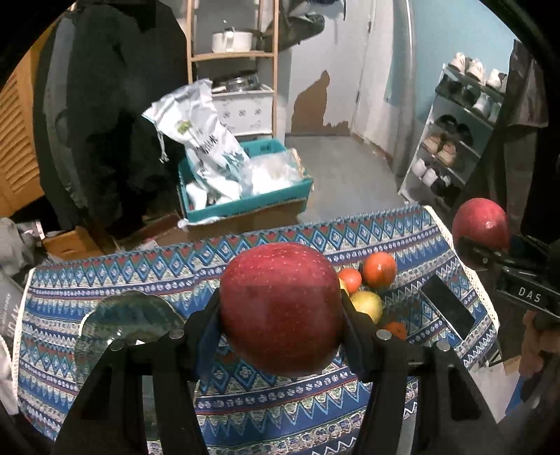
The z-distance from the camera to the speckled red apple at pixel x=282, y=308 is 3.2in.
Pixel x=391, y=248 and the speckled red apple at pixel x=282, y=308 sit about 16.6in from each other.
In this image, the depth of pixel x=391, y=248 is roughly 16.7in.
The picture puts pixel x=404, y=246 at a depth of 17.0in.
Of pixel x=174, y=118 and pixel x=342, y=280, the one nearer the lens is pixel x=342, y=280.
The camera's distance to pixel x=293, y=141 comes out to 60.5in.
